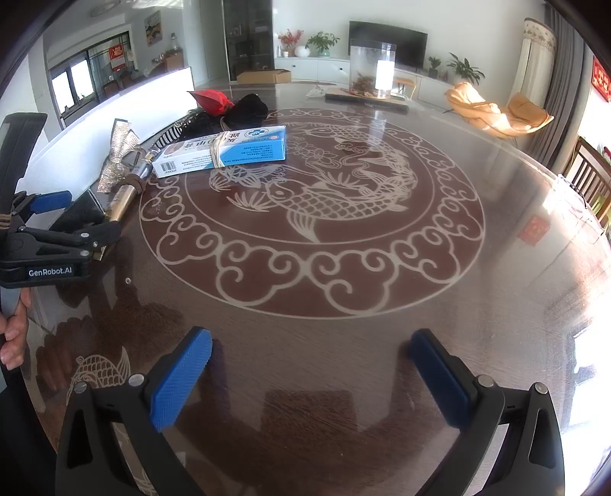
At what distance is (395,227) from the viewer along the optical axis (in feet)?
0.52

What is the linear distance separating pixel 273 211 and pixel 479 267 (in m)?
0.16

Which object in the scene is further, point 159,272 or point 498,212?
point 498,212

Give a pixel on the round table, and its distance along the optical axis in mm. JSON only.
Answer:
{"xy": [382, 267], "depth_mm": 139}

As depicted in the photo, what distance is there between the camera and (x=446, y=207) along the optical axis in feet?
0.58

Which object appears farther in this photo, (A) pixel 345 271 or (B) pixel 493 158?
(B) pixel 493 158

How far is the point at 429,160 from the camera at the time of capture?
8.82 inches

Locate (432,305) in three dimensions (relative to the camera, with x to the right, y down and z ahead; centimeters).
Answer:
(7.2, 2.5, 12.3)

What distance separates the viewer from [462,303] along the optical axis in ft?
0.40

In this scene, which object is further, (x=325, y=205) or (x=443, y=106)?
(x=443, y=106)

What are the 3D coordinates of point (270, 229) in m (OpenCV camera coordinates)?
(-0.027, -0.022, 0.157)

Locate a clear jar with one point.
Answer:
[372, 69]

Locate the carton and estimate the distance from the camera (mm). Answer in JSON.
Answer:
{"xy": [225, 151], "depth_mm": 192}

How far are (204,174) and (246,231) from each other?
0.323 feet

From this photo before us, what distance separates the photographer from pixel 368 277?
135 millimetres

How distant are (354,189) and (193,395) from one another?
0.596 ft

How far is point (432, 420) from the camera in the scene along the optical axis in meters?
0.09

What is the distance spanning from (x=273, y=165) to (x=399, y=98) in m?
0.36

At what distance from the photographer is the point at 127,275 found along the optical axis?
13.4 centimetres

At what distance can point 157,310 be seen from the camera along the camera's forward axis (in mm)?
120
